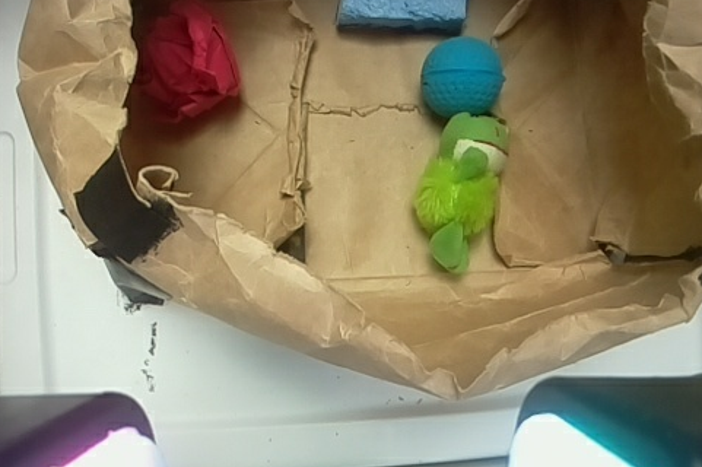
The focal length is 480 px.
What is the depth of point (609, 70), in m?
0.245
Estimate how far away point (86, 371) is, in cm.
25.2
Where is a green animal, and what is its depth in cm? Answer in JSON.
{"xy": [459, 188], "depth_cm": 22.3}
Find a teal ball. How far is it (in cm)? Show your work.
Location: (464, 76)
Edge pixels: (421, 80), (502, 72)
Apparent size = sqrt((502 - 421)**2 + (80 - 72)**2) = 81 px
Physical size ~ 3.9 cm
Distance = focal length * physical size / apparent size = 480 * 3.9 / 81 = 23.1 cm
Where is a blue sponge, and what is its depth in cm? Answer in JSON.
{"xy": [403, 0], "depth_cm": 24.0}
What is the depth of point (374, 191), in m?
0.257
